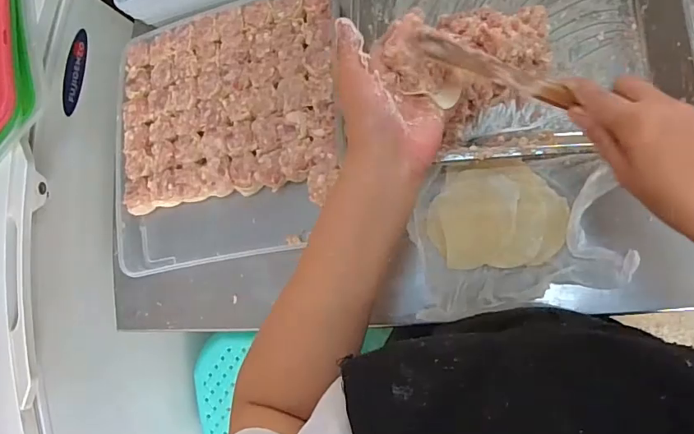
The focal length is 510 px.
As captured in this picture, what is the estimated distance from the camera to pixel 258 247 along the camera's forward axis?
1.841ft

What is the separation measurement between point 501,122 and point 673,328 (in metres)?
0.977

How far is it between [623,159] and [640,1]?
0.309 meters

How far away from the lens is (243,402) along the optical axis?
35.7 cm

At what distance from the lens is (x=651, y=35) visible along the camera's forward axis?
1.434 ft

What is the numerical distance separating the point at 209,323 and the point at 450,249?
0.297 meters

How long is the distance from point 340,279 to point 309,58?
28.5cm

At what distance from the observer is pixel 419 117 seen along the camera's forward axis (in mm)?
376

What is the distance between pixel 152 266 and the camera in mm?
599

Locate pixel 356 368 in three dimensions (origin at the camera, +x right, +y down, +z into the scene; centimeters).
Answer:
(0.3, 8.2, 26.9)

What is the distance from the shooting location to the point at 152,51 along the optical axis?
0.589m

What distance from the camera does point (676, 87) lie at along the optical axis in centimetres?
40.6

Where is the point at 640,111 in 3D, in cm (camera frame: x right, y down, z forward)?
(16.8, -6.8, 25.9)

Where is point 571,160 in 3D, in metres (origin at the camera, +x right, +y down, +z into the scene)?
(0.221, -0.060, 0.470)

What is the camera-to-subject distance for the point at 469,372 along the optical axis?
25.0 cm

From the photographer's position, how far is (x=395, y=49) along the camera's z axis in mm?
373
